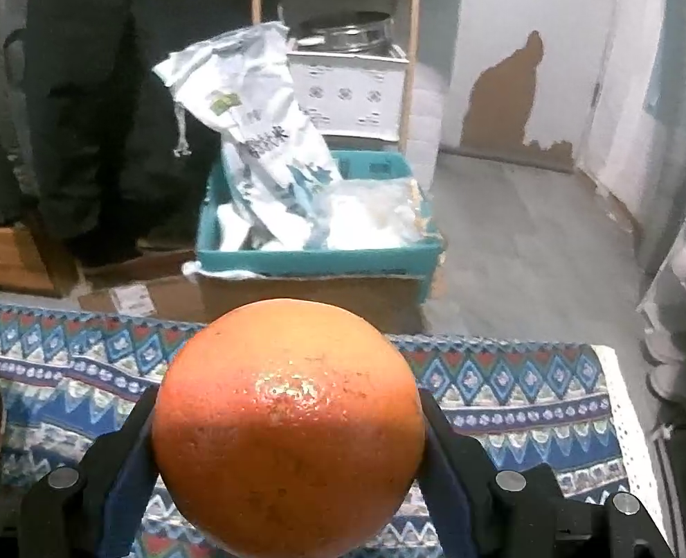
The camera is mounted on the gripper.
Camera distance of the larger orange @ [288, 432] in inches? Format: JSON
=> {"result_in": 3.2}
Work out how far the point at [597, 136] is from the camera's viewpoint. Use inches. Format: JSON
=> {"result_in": 61.1}
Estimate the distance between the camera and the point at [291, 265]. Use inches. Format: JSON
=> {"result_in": 23.1}
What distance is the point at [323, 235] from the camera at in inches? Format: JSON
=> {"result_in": 24.8}
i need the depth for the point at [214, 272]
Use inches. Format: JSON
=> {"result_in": 22.9}
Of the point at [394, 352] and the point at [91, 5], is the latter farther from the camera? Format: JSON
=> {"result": true}
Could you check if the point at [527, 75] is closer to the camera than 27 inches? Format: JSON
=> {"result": false}
